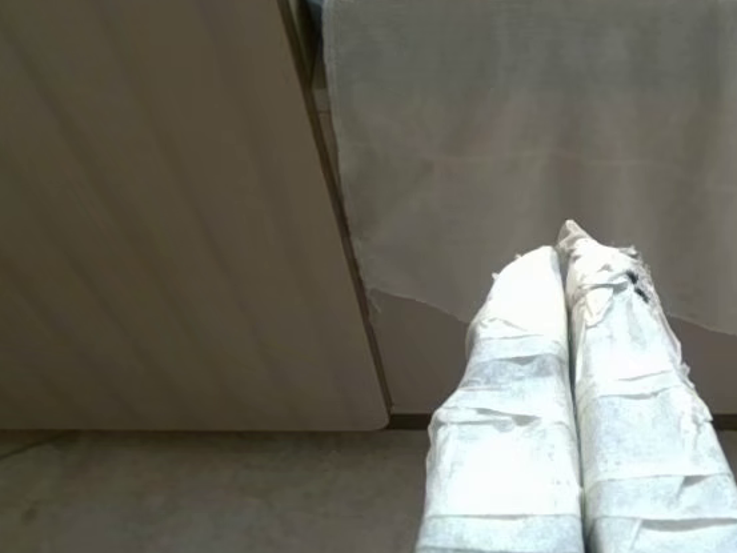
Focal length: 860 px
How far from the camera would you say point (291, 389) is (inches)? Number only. 26.0
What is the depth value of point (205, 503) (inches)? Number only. 29.3
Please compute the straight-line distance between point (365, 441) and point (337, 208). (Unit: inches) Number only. 13.0
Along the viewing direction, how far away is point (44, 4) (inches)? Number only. 14.9
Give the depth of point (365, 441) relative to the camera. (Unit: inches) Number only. 29.7
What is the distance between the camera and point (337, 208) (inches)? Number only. 18.9
